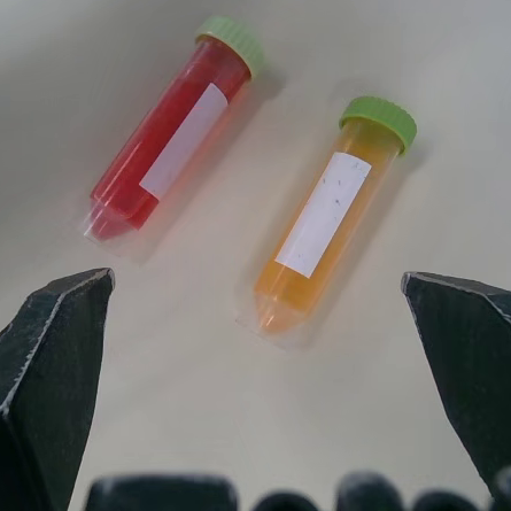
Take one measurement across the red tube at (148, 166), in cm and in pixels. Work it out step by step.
Real size ≈ 10.7 cm
Endpoints: (97, 239), (231, 49)
Size in the image = √((231 - 97)² + (239 - 49)²) = 232 px
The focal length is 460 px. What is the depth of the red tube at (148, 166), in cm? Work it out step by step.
Depth = focal length × real size / size in the image = 460 × 10.7 / 232 = 21.2 cm
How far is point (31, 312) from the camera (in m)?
0.071
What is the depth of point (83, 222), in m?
0.214
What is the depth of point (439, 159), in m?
0.217
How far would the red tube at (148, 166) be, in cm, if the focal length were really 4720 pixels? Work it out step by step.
Depth = focal length × real size / size in the image = 4720 × 10.7 / 232 = 217.7 cm
